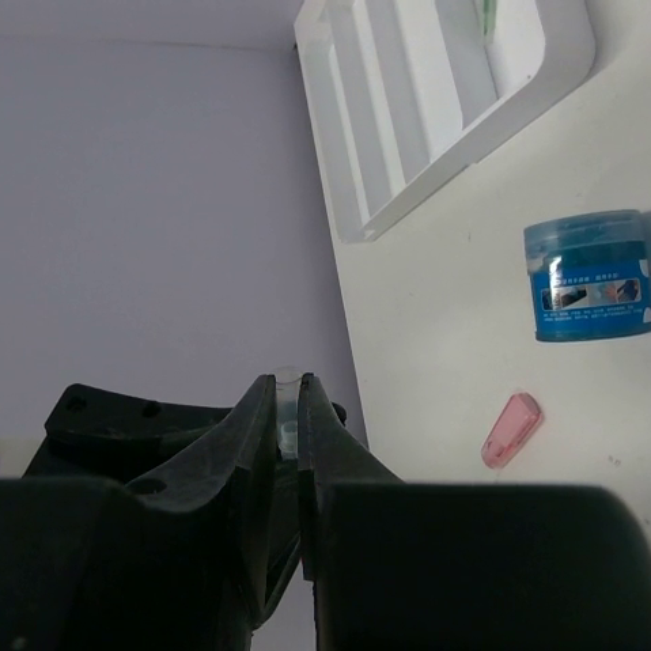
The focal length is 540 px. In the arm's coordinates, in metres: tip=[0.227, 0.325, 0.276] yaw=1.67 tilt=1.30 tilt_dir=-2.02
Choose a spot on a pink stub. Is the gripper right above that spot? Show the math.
Pink stub: at (519, 420)
Going straight down, the gripper lands: right of the image
Error right in the image ≈ -0.171 m
Error up in the image ≈ -0.147 m
Image right, in the arm's axes = (cos(yaw), sin(yaw)) = (cos(1.67), sin(1.67)) = (-0.099, 0.995)
Image up, in the arm's axes = (-sin(yaw), cos(yaw)) = (-0.995, -0.099)
Move = error right × image right + error up × image up = -0.171 × (-0.099, 0.995) + (-0.147) × (-0.995, -0.099) = (0.163, -0.156) m
New position = tip + move = (0.227, 0.325) + (0.163, -0.156) = (0.390, 0.169) m
Length of the move = √(0.163² + (-0.156)²) = 0.226 m
Lined up (within 0.02 m)? 0.226 ≥ 0.02, so no
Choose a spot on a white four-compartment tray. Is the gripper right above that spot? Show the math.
White four-compartment tray: at (413, 95)
Going straight down, the gripper lands: right of the image
Error right in the image ≈ -0.366 m
Error up in the image ≈ 0.101 m
Image right, in the arm's axes = (cos(yaw), sin(yaw)) = (cos(1.67), sin(1.67)) = (-0.099, 0.995)
Image up, in the arm's axes = (-sin(yaw), cos(yaw)) = (-0.995, -0.099)
Move = error right × image right + error up × image up = -0.366 × (-0.099, 0.995) + 0.101 × (-0.995, -0.099) = (-0.064, -0.374) m
New position = tip + move = (0.227, 0.325) + (-0.064, -0.374) = (0.163, -0.049) m
Length of the move = √((-0.064)² + (-0.374)²) = 0.379 m
Lined up (within 0.02 m)? 0.379 ≥ 0.02, so no
